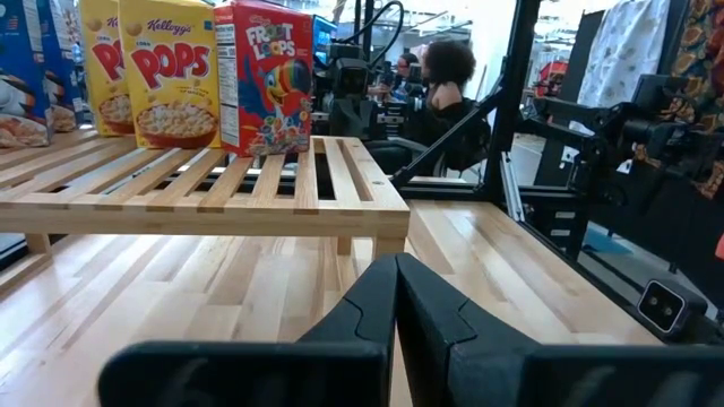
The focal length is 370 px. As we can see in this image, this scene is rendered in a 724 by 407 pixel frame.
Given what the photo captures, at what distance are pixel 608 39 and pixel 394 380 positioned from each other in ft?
12.239

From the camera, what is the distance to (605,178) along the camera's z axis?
32.05 inches

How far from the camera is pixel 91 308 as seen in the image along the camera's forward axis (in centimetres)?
37.2

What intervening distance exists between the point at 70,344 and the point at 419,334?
0.384 m

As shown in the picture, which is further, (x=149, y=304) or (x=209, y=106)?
(x=149, y=304)

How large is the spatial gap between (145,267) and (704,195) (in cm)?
292.2

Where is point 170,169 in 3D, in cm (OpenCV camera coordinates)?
(-14.4, -2.8, 27.1)

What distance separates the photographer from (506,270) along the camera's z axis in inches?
20.47

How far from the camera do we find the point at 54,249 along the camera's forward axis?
476 mm

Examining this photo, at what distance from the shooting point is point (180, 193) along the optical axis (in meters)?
0.223

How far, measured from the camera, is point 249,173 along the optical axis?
318 millimetres

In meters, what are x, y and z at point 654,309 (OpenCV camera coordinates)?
(0.320, 0.113, 0.400)

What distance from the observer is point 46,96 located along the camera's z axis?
0.290 m

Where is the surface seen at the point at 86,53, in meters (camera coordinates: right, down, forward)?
(-0.252, -0.139, 0.329)

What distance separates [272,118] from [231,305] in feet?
0.690

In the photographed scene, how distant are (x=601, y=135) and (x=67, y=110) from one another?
0.884m

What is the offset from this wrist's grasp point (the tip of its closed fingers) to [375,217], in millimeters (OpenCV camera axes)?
(-4, -12, 113)

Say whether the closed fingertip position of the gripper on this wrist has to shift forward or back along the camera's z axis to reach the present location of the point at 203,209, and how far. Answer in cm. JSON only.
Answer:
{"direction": "forward", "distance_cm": 9.8}

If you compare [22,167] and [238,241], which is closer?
[22,167]

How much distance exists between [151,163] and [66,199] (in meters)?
0.109

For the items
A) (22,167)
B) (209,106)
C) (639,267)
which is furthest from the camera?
(639,267)

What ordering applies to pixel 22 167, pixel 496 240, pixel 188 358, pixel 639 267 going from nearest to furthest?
pixel 188 358 → pixel 22 167 → pixel 496 240 → pixel 639 267

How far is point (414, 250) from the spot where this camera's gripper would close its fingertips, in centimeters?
45.6

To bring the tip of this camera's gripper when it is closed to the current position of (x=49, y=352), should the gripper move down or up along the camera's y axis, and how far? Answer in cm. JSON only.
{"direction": "down", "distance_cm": 10.7}

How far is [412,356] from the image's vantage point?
82 millimetres

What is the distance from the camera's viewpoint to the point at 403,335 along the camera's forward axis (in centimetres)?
9.0

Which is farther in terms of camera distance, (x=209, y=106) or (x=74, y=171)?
(x=209, y=106)
